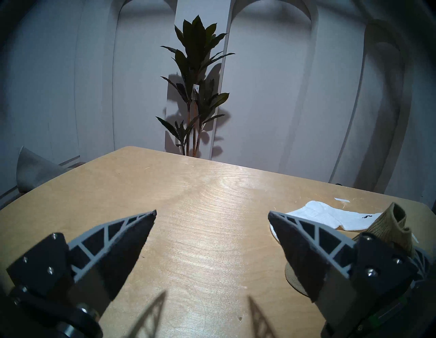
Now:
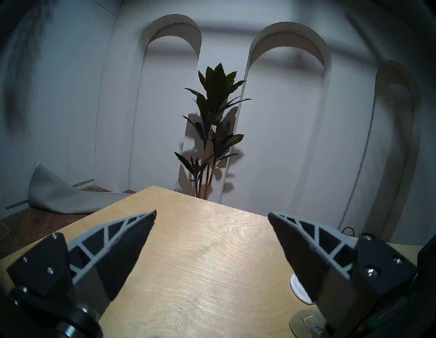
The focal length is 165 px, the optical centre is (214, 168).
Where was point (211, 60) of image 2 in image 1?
[188, 15]
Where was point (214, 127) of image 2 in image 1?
[197, 86]
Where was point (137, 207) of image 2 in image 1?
[108, 166]
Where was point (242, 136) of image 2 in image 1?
[227, 94]
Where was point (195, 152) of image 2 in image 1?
[179, 116]
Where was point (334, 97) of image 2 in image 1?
[322, 51]
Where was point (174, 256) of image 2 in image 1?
[143, 206]
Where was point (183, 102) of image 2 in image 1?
[161, 64]
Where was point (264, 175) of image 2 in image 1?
[252, 136]
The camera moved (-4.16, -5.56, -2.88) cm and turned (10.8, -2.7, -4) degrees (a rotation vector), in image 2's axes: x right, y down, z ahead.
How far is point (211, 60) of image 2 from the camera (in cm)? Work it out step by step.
In image 1: (188, 15)
Lens distortion: too large to triangulate
Depth by eye ≈ 156.0 cm
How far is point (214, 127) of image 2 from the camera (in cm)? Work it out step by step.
In image 1: (197, 86)
Lens distortion: small
Without the rotation = (197, 86) rotated by (-10.8, 2.7, 4) degrees = (210, 121)
Parallax in y = 121 - 127 = -6 px, too small to triangulate
Depth by eye ≈ 153.1 cm
